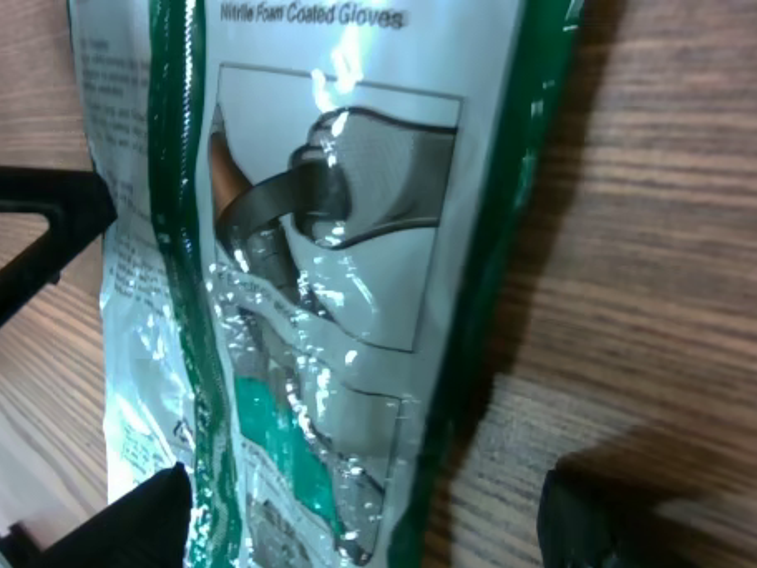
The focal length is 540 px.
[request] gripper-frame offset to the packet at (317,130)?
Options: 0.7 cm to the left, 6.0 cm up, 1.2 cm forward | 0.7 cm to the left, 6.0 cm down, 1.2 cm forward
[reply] 0.7 cm to the left, 6.0 cm up, 1.2 cm forward
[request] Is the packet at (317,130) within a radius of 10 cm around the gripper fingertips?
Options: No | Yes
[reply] Yes
